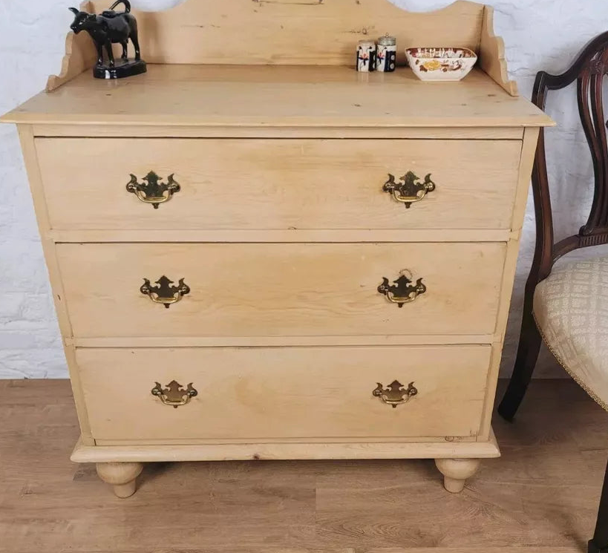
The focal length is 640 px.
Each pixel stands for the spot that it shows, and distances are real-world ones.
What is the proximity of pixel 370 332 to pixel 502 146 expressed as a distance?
0.52 meters

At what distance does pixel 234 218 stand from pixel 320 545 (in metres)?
0.87

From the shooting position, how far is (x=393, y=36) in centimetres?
169

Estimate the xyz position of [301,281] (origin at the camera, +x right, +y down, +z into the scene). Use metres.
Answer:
(0.00, 0.01, 1.45)

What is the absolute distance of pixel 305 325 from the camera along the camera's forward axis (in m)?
1.50

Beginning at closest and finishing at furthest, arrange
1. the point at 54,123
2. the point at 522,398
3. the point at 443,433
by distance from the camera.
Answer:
the point at 54,123 < the point at 443,433 < the point at 522,398

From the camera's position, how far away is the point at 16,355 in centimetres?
218

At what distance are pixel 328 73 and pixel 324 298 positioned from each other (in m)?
0.60

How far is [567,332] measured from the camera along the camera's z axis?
1511mm

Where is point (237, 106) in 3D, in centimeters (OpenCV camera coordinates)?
(-14, -35, 133)

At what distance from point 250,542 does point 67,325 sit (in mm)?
715

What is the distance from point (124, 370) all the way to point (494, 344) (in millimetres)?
897

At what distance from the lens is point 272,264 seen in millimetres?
1425

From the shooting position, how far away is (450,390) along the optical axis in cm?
159

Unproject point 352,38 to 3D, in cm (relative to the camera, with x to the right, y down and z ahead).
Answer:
(13, -63, 168)

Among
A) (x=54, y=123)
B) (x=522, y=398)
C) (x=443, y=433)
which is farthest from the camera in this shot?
(x=522, y=398)

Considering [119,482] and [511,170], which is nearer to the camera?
[511,170]

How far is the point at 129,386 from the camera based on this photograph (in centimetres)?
158

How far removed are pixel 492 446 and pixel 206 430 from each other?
74 centimetres

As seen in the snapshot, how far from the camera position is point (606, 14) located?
1718 mm

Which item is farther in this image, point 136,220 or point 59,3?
point 59,3

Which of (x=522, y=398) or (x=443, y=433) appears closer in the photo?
(x=443, y=433)

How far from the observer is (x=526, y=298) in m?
1.82
